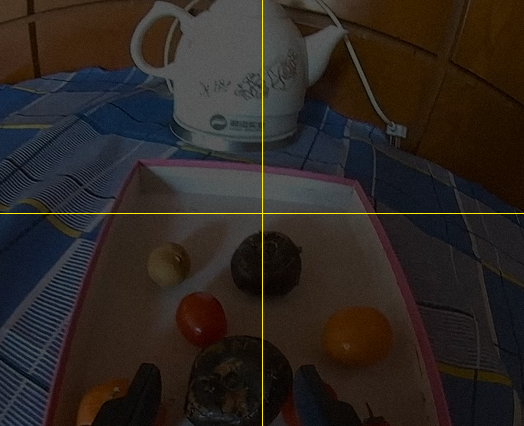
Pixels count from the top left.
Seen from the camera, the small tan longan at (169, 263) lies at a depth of 7.1 inches.
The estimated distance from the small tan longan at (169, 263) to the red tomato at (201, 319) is 1.7 inches.
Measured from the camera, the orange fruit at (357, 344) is 6.1 inches away.
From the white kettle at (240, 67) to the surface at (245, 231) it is 6.5 inches.
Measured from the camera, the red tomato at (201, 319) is 6.1 inches away.
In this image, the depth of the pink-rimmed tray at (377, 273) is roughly 8.8 inches.
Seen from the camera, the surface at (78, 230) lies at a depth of 8.8 inches.
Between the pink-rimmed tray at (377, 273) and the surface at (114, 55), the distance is 23.1 inches.
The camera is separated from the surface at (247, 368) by 5.0 inches.
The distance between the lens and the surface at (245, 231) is 9.7 inches.
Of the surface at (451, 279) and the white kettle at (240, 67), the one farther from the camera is the white kettle at (240, 67).
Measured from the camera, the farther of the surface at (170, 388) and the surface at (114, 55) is the surface at (114, 55).
